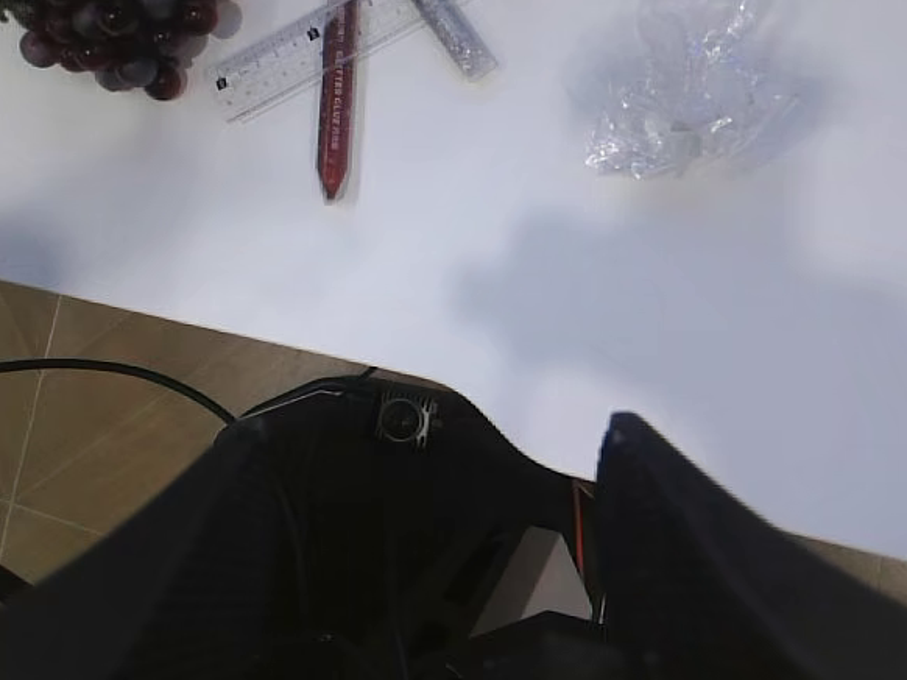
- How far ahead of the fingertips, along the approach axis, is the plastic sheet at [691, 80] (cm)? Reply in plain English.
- I'd say 19 cm.
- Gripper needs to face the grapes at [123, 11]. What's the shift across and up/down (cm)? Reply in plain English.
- The offset is 13 cm left and 4 cm up.
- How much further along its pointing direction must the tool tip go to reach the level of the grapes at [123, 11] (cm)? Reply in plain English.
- 26 cm along the approach axis.
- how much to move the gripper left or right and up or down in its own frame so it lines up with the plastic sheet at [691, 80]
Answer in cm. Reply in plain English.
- To line the gripper up with the plastic sheet at [691, 80] in its own frame, it should move 10 cm right and 2 cm up.
